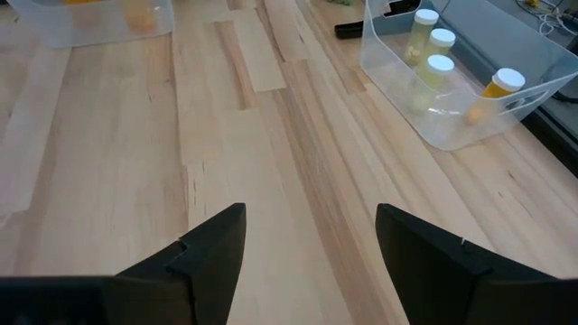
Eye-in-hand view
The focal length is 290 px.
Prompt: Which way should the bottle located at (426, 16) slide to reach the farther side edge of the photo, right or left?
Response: left

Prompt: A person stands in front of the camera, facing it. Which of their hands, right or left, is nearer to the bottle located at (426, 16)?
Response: left

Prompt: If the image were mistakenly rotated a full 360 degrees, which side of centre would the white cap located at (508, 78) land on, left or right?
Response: right

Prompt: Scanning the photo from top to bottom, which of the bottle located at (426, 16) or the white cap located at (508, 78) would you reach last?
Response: the white cap

